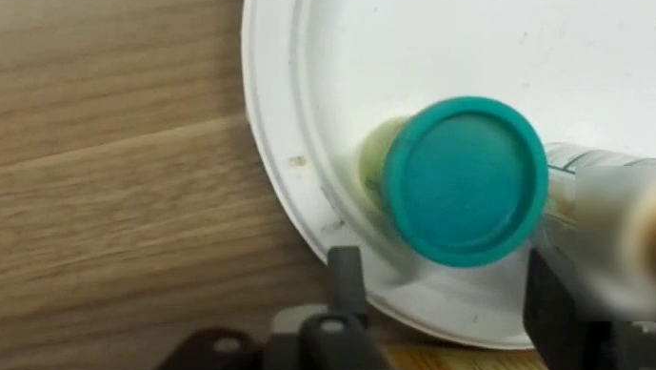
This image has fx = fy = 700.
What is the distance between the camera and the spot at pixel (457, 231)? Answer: ~8.2 in
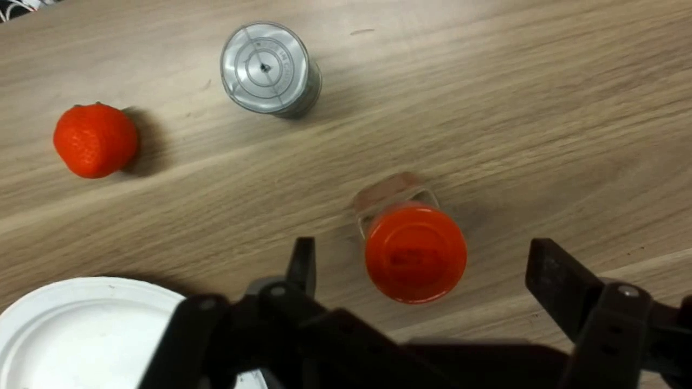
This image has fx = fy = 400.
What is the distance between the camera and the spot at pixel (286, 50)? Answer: ~7.8 in
